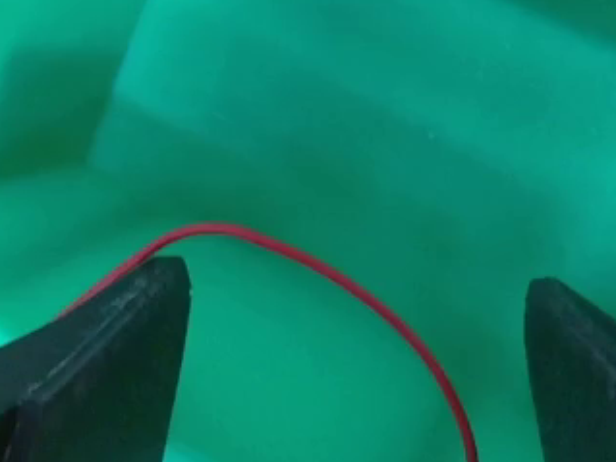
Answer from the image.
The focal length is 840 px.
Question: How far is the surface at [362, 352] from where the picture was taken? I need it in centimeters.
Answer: 18.7 centimeters

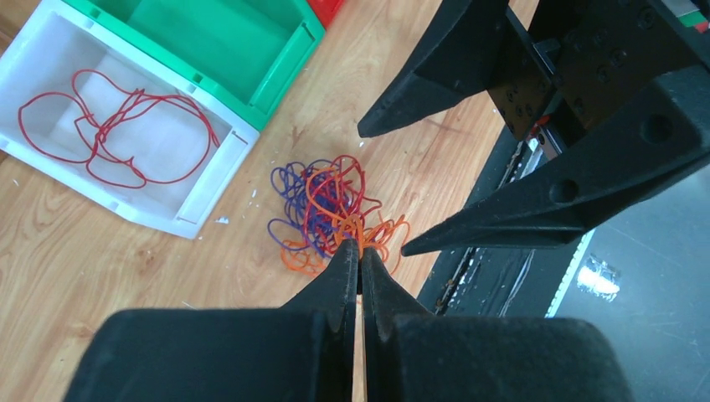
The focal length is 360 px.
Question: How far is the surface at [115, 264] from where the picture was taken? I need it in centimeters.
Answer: 35.5 centimeters

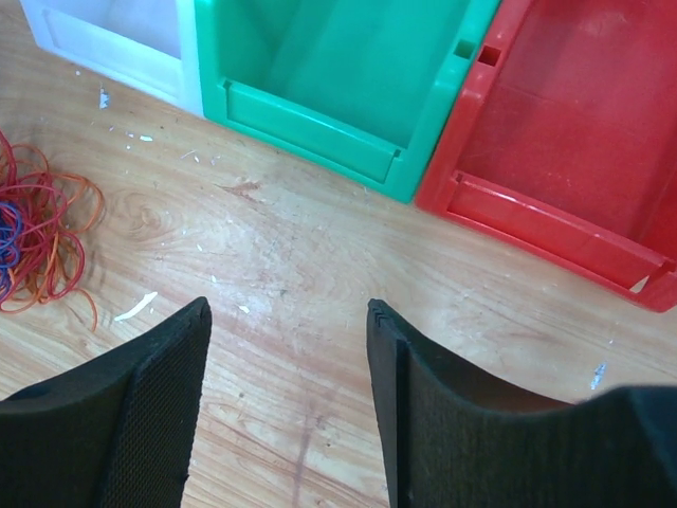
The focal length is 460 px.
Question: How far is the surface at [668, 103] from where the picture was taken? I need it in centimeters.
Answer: 23.6 centimeters

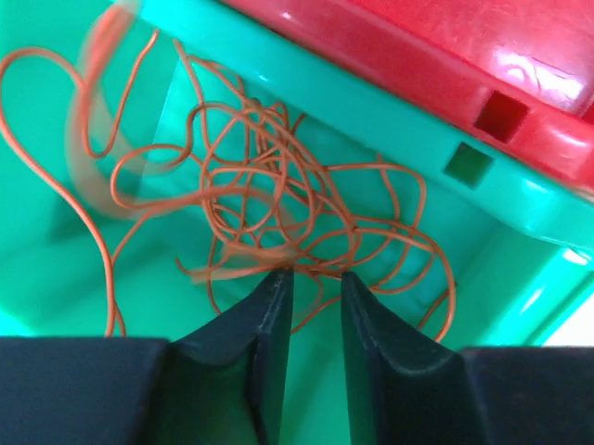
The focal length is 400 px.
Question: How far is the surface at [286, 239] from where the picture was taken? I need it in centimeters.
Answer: 16.3 centimeters

